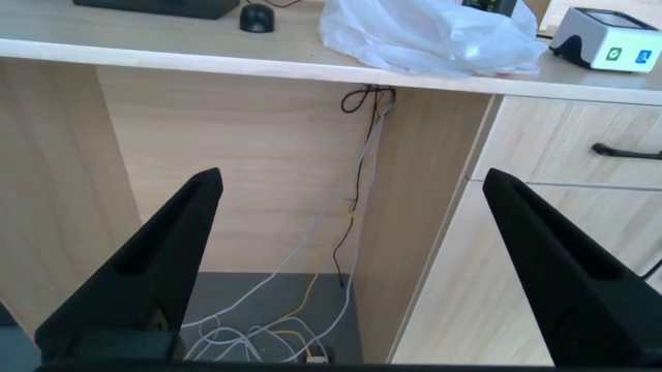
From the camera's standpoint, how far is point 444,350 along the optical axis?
81.2 cm

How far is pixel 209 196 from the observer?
0.390ft

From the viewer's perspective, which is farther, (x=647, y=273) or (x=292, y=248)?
(x=292, y=248)

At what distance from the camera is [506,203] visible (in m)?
0.115

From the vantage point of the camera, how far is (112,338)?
0.064 meters

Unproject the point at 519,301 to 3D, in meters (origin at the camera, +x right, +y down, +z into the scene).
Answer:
(0.412, 0.227, 0.706)

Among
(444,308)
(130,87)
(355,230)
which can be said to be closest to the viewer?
(444,308)

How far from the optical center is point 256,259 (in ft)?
4.078

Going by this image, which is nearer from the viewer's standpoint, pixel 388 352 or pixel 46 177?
pixel 46 177

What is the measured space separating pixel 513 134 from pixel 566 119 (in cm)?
7.0

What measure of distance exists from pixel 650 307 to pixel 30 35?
0.549 m

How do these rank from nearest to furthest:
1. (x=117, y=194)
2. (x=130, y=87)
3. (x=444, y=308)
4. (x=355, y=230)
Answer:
1. (x=444, y=308)
2. (x=130, y=87)
3. (x=117, y=194)
4. (x=355, y=230)

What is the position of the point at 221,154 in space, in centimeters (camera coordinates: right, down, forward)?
(-29.4, -11.2, 95.5)

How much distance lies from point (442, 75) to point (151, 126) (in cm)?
78.9

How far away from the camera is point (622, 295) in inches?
2.95

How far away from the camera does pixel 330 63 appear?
390mm

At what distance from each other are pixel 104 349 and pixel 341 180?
97.5 centimetres

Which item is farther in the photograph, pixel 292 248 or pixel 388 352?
pixel 292 248

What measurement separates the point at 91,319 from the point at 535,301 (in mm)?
113

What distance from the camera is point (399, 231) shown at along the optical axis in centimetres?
77.4

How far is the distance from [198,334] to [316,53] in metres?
1.010

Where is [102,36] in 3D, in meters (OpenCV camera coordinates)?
(-0.271, -0.193, 0.409)

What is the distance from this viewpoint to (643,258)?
651 mm
